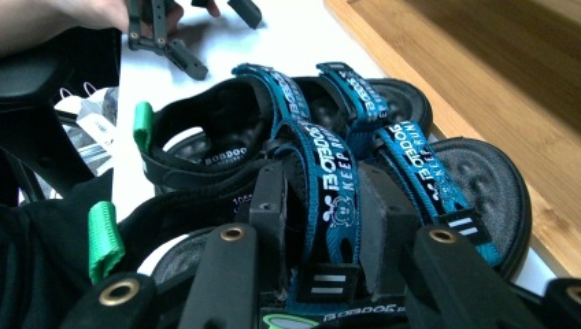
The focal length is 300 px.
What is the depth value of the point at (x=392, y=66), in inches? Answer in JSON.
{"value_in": 10.0}
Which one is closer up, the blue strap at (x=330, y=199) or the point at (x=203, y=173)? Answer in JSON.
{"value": "blue strap at (x=330, y=199)"}
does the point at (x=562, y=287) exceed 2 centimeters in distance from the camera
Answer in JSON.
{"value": true}
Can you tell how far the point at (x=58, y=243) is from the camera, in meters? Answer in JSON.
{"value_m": 0.322}
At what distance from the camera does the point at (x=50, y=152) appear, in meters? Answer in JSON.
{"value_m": 0.428}
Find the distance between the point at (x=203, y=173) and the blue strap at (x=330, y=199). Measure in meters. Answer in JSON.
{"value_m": 0.084}
